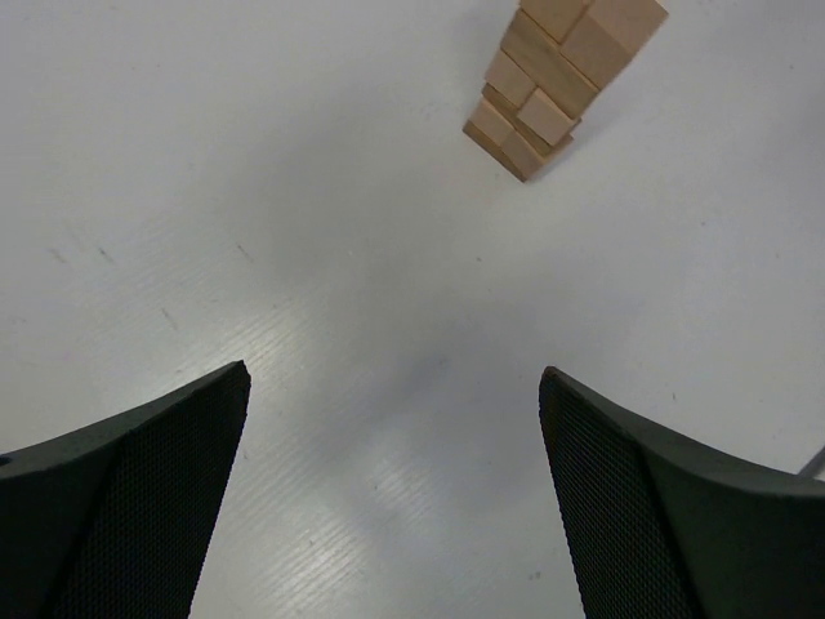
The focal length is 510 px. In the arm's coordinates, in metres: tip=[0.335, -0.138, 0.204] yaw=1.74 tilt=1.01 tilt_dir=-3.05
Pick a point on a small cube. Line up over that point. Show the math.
Small cube: at (539, 112)
Going straight down, the gripper lands at: (365, 373)
Error right in the image ~ 0.094 m
Error up in the image ~ 0.151 m
Image right, in the arm's axes = (cos(yaw), sin(yaw)) = (cos(1.74), sin(1.74)) = (-0.168, 0.986)
Image up, in the arm's axes = (-sin(yaw), cos(yaw)) = (-0.986, -0.168)
Move = error right * image right + error up * image up = 0.094 * (-0.168, 0.986) + 0.151 * (-0.986, -0.168) = (-0.165, 0.067) m
Target = tip + move = (0.335, -0.138) + (-0.165, 0.067) = (0.170, -0.071) m
Distance to move = sqrt((-0.165)**2 + 0.067**2) = 0.178 m
Lined up before the move (within 0.02 m)? 0.178 >= 0.02, so no
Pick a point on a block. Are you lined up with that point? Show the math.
Block: at (505, 76)
Going straight down, the gripper lands at: (365, 373)
Error right in the image ~ 0.074 m
Error up in the image ~ 0.171 m
Image right, in the arm's axes = (cos(yaw), sin(yaw)) = (cos(1.74), sin(1.74)) = (-0.168, 0.986)
Image up, in the arm's axes = (-sin(yaw), cos(yaw)) = (-0.986, -0.168)
Move = error right * image right + error up * image up = 0.074 * (-0.168, 0.986) + 0.171 * (-0.986, -0.168) = (-0.181, 0.044) m
Target = tip + move = (0.335, -0.138) + (-0.181, 0.044) = (0.154, -0.094) m
Distance to move = sqrt((-0.181)**2 + 0.044**2) = 0.186 m
Lined up (within 0.02 m)? 0.186 >= 0.02, so no
